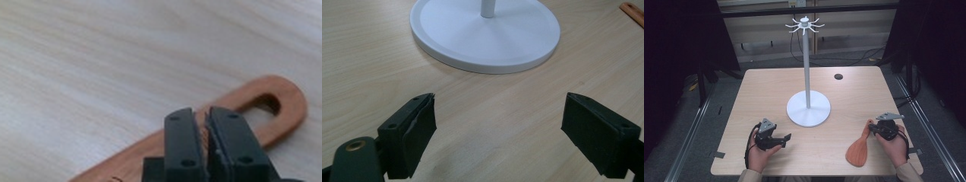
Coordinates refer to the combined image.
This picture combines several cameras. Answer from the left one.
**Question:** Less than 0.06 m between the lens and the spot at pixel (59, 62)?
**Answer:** Nope.

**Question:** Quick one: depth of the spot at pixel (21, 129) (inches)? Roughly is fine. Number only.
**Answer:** 5

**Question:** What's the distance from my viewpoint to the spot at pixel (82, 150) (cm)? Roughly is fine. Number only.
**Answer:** 13

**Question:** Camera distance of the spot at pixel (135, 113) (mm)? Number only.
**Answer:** 133

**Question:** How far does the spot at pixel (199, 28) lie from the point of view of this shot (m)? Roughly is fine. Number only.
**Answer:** 0.15

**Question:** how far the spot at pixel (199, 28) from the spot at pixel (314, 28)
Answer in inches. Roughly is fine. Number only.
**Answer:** 2

